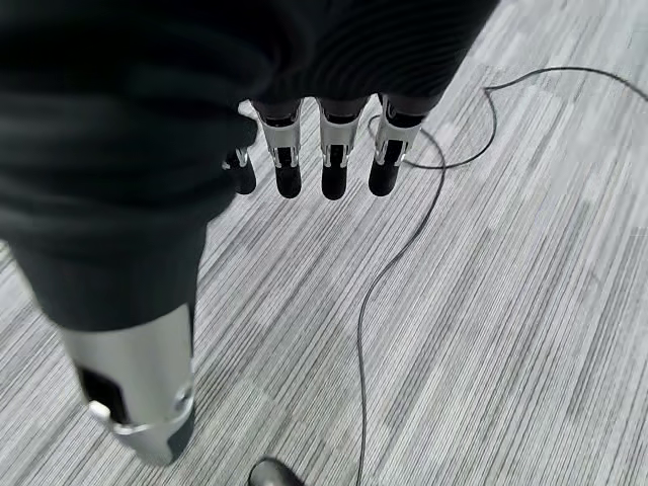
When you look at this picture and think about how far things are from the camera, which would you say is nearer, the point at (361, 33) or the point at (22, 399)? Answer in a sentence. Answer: The point at (361, 33) is nearer.
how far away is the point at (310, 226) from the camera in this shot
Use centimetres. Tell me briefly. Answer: Roughly 69.4 centimeters.
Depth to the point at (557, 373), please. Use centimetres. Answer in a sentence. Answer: It's 58.7 centimeters away.
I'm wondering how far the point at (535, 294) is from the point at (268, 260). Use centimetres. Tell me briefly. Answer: Looks like 54.4 centimeters.
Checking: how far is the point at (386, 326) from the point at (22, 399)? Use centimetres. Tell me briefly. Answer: Around 70.3 centimeters, point to point.
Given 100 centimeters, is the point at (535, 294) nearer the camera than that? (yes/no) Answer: yes
